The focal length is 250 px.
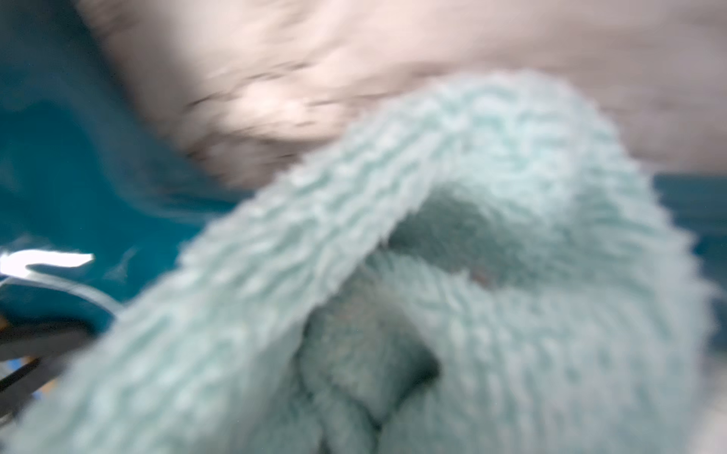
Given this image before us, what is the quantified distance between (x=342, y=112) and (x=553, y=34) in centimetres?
6.7

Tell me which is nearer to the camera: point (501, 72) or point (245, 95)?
point (501, 72)

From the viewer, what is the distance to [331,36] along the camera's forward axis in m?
0.091

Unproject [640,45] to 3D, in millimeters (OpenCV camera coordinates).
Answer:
(72, -43, 65)

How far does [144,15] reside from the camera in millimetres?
119

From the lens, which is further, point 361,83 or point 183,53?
point 183,53

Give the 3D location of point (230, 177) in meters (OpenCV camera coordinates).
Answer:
(-0.064, -0.022, 0.124)

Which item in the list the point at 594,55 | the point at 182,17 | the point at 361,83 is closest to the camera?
the point at 594,55

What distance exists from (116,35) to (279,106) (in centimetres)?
10.2

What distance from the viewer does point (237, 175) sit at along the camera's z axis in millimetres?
122

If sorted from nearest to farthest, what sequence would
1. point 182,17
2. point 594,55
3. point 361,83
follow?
point 594,55 < point 361,83 < point 182,17

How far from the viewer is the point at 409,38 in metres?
0.083

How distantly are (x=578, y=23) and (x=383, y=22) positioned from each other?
5.5 cm

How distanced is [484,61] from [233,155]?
0.354 feet

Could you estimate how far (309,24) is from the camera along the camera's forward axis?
9.3cm

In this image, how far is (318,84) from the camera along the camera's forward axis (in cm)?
9.7

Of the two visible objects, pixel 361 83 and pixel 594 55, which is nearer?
pixel 594 55

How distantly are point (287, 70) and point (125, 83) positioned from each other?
10.1 cm

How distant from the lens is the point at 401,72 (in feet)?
0.282

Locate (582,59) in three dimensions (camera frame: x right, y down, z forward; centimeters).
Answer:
(6.0, -4.3, 7.0)

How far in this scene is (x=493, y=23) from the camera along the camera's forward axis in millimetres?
74

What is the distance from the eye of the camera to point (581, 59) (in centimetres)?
7.0

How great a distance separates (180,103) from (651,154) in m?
0.180
